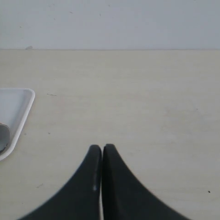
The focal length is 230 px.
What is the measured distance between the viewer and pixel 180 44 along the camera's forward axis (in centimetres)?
64.4

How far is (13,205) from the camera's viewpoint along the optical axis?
28.1 cm

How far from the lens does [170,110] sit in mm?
431

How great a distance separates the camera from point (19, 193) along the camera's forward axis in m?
0.293

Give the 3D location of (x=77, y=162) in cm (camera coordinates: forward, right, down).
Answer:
(33.3, -4.7, 7.6)

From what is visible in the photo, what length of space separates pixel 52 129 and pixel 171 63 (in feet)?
1.190

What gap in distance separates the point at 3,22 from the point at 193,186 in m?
0.611

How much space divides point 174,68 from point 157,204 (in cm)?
53.4

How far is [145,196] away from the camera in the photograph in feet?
0.241

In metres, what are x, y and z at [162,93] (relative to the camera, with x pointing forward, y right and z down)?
(0.477, 0.110, -0.035)

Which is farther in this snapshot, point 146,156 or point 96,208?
point 146,156

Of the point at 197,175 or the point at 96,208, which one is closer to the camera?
the point at 96,208

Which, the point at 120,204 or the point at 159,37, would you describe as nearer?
the point at 120,204

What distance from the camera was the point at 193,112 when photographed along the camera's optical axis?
42.6 centimetres

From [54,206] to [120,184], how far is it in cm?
2.4

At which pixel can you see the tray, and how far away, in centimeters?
(22, 119), 39.8 centimeters

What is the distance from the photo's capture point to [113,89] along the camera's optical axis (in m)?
0.488

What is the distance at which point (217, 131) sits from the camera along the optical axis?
0.385m
